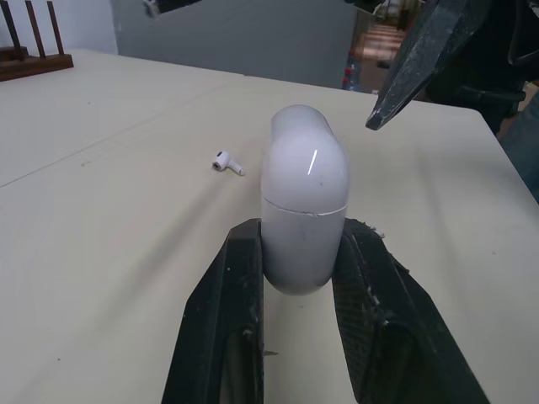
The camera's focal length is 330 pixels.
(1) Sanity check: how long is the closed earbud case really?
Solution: 5 centimetres
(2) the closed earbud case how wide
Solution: 2 centimetres
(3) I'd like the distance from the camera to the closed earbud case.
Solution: 7 centimetres
